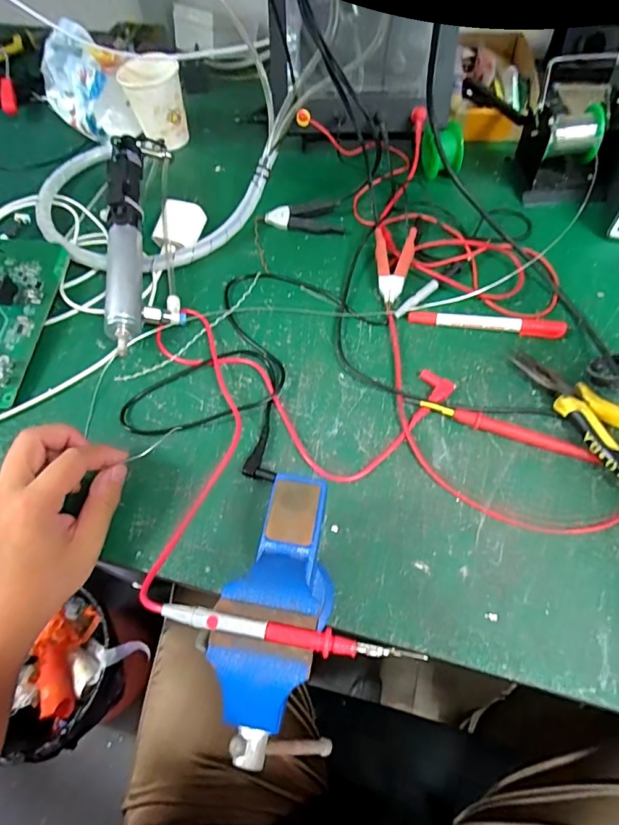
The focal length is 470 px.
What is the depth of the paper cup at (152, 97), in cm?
59.7
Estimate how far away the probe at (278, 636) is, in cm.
23.8
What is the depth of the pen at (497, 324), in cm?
44.0
